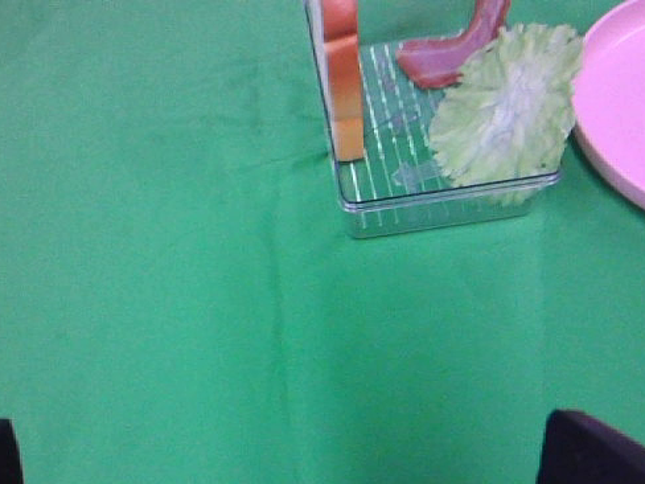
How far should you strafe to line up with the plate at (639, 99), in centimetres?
Roughly 25.2 cm to the right.
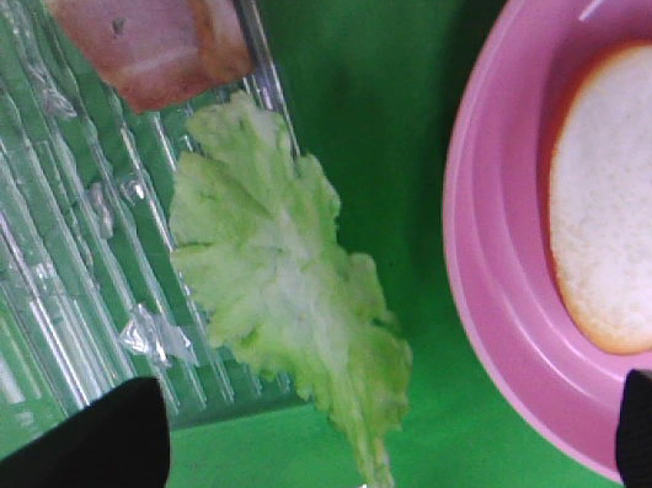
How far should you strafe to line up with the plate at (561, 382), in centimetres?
Roughly 5.9 cm to the right.
